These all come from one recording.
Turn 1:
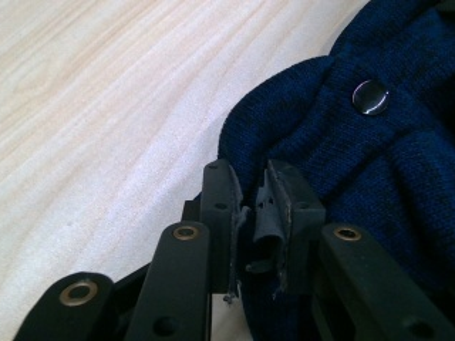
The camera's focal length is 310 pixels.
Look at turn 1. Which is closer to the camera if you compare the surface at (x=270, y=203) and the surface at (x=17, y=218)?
surface at (x=270, y=203)
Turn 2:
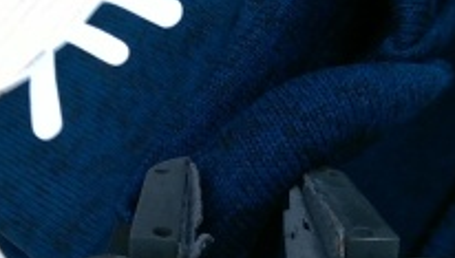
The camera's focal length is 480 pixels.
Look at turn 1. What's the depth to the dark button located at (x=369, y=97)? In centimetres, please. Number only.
9.2
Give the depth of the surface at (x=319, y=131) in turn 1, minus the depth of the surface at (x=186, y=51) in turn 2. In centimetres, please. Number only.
-9.9
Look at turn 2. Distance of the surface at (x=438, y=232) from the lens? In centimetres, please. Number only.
15.3
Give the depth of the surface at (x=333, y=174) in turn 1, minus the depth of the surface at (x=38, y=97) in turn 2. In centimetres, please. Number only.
-9.8
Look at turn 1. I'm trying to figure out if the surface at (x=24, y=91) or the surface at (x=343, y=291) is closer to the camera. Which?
surface at (x=343, y=291)
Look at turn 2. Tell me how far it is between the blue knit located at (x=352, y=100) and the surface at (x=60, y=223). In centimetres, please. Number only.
10.5
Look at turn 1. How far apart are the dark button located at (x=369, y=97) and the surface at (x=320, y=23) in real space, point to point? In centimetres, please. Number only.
7.2
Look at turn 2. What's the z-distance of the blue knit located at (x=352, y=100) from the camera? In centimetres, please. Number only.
10.3
